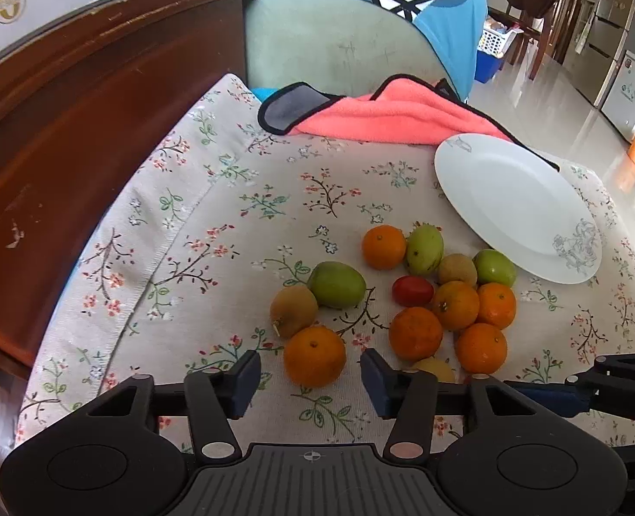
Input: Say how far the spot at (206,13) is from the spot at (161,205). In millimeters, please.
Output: Looks like 214 mm.
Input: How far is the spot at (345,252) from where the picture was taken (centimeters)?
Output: Around 22.6 cm.
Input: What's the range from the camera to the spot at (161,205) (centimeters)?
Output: 23.1 cm from the camera.
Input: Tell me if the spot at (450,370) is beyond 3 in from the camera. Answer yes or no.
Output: yes
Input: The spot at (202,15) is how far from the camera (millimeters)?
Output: Somewhere near 243 mm.
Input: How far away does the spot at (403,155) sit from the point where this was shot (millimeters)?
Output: Around 314 mm.
